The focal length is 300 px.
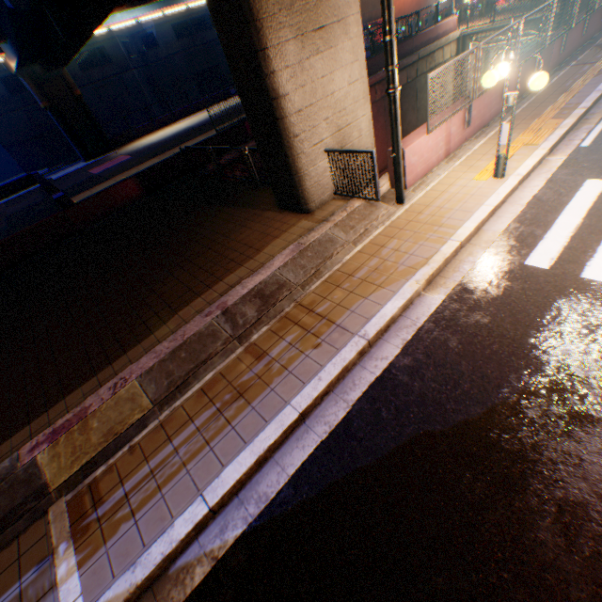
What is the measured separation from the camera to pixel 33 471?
4.34 m

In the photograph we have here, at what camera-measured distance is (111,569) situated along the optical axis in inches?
131

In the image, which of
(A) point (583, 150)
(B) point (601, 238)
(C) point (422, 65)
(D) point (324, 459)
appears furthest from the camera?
(C) point (422, 65)

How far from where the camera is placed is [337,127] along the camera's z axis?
736 centimetres

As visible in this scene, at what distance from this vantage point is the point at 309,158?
7.14 m

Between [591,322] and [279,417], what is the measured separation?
4405mm

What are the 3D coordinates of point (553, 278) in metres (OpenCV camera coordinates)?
(3.98, -0.35, 4.75)

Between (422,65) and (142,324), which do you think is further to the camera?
(422,65)

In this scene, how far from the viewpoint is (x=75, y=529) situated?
12.3 ft

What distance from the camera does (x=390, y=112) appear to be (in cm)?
596

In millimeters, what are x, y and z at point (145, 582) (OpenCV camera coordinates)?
(-1658, 3000, 3205)

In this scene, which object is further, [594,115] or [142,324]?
[594,115]

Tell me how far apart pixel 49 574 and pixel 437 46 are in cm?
3160

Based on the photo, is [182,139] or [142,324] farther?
[182,139]

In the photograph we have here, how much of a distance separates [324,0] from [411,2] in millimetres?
35191

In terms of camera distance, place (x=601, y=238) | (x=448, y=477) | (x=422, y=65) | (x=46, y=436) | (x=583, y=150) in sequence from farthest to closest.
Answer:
1. (x=422, y=65)
2. (x=583, y=150)
3. (x=601, y=238)
4. (x=46, y=436)
5. (x=448, y=477)

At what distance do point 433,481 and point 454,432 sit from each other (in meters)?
0.63

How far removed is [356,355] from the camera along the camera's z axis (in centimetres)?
453

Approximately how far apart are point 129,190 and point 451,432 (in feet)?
47.4

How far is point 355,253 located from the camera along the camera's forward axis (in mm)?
6344

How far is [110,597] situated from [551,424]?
16.6ft

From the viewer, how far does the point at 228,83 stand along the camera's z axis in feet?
146

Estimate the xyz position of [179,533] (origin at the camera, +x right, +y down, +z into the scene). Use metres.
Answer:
(-1.37, 2.62, 3.39)
